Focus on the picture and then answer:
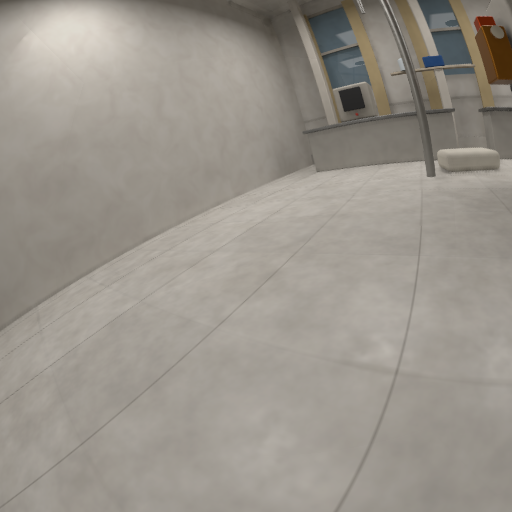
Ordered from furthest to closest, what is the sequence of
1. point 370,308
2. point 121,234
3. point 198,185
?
1. point 198,185
2. point 121,234
3. point 370,308

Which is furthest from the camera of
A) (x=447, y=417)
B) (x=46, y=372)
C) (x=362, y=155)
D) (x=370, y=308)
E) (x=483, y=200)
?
(x=362, y=155)

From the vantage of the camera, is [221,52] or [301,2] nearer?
[221,52]

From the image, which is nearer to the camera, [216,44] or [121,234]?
[121,234]

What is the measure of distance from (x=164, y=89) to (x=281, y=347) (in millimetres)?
3355

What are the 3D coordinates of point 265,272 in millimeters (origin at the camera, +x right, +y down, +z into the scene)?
(43, 75, 1164)

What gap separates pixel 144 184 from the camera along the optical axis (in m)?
2.617

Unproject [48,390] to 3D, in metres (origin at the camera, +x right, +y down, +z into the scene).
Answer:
(-0.821, 0.532, 0.671)

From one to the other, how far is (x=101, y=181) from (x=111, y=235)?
1.891ft

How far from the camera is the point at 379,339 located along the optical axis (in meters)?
0.597

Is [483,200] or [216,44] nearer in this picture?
[483,200]

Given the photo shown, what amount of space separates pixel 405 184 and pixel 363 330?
6.284ft

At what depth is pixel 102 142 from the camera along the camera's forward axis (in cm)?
216.2

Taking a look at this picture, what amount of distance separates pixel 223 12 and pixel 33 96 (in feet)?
12.766

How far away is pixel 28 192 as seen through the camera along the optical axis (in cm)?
161.9

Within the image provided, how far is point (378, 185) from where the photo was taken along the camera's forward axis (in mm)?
2184

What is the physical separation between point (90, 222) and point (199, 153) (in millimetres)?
1729

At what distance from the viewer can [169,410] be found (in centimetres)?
55.5

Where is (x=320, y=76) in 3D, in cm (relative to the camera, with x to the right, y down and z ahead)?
(130.8, -364.1, 417.1)

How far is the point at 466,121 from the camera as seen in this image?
10.969 ft

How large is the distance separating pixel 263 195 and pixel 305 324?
8.769 ft

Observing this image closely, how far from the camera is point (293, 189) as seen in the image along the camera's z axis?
3.073 meters

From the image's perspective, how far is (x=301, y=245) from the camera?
1.342 m
